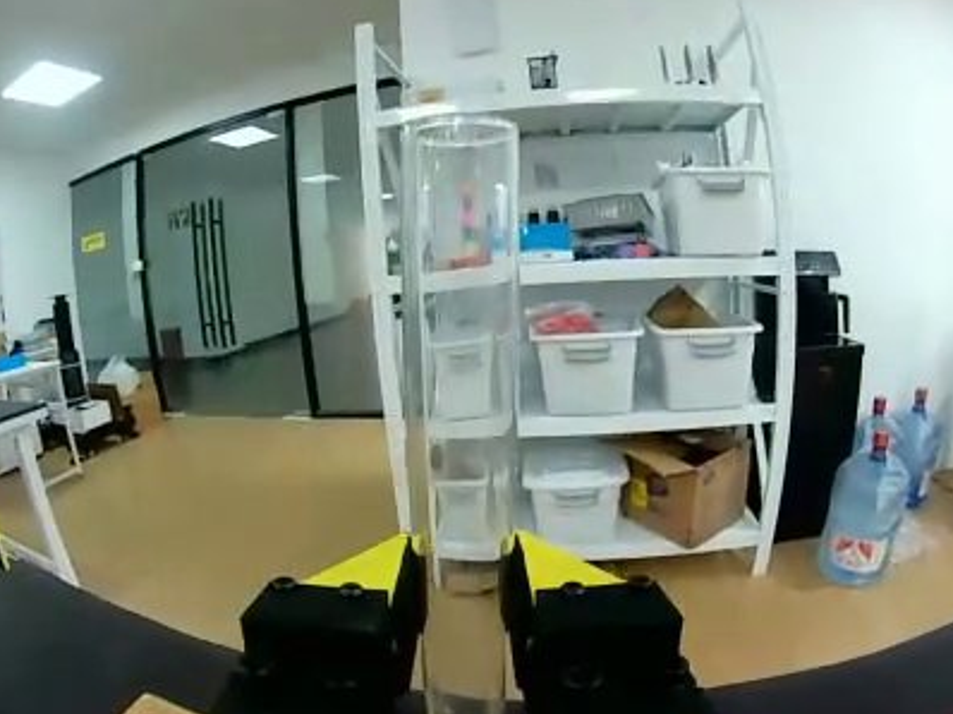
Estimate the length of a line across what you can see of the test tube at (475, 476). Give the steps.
True span ~ 2.0 cm
Endpoints: (410, 476), (513, 476)
Span in the image = 513 - 410 = 103 px
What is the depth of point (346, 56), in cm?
301.3
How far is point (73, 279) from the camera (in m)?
3.89
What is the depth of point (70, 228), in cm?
382.8
